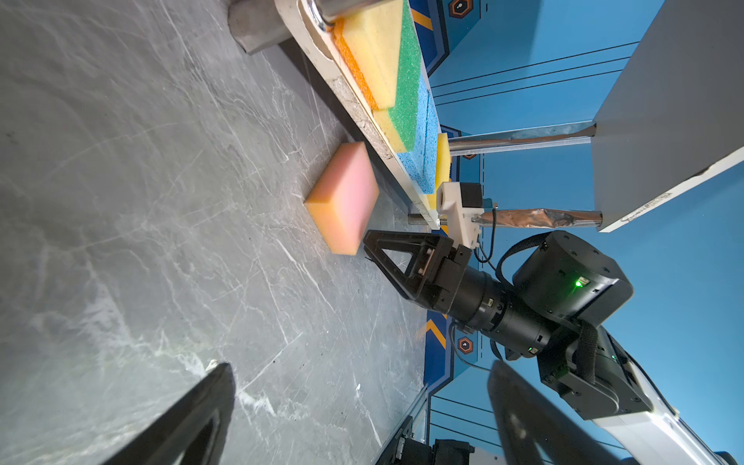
What's the remaining forward stroke to the yellow sponge at [368, 33]? Report lengths in inches. Tell me briefly.
Close to 5.2 inches.

Left/right offset of the pink sponge at [339, 204] with respect to the end effector? Report lengths in inches. Tell me briefly.
0.7 inches to the left, more or less.

Point the gripper at the yellow sponge at [368, 33]: going by the camera picture, up or down? Answer in a sentence.
Shift up.

I want to know how far the pink sponge at [339, 204] is from the camera. Report lengths in inches. Answer in a sentence.
The depth is 9.7 inches.

